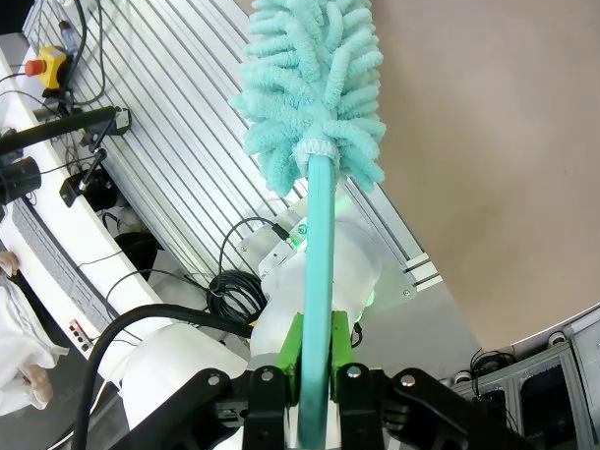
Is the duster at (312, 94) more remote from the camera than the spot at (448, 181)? no
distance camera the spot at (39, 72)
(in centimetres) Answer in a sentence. The depth of the spot at (39, 72) is 58.1 centimetres.
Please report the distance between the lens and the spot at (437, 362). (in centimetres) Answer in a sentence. Seen from the camera, the spot at (437, 362) lies at a depth of 136.4 centimetres.
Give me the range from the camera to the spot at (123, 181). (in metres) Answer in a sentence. The estimated depth of the spot at (123, 181) from the camera is 0.748 metres.
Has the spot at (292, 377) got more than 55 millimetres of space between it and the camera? yes
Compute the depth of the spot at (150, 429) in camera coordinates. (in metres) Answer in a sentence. The estimated depth of the spot at (150, 429) from the camera is 0.075 metres.
